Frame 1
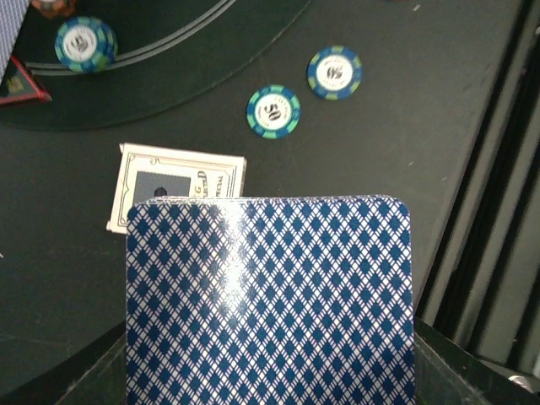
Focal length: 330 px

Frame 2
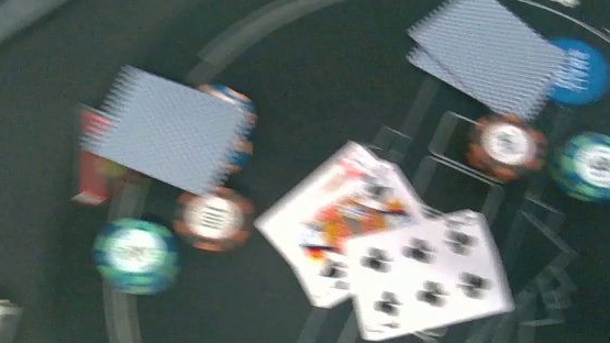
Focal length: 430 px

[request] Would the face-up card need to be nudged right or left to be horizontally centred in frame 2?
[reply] left
